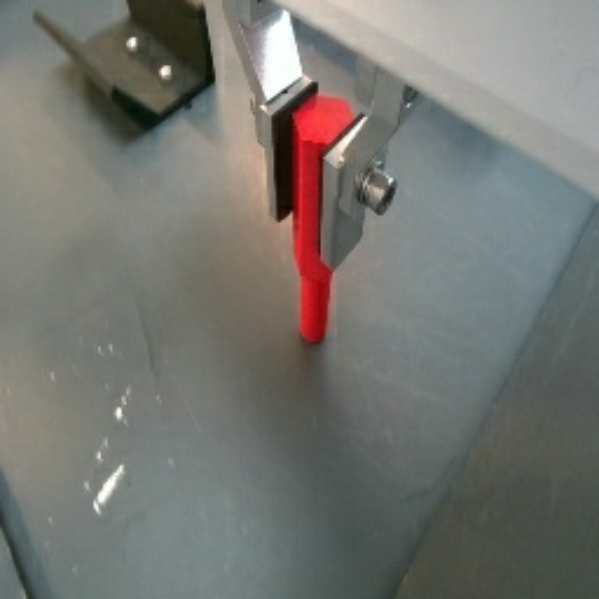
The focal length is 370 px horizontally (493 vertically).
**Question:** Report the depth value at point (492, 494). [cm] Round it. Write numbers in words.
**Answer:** fifteen centimetres

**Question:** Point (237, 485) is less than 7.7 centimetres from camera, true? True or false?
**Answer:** false

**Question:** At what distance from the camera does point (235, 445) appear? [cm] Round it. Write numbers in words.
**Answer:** eighteen centimetres

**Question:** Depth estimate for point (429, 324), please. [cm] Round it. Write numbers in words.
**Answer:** twenty centimetres

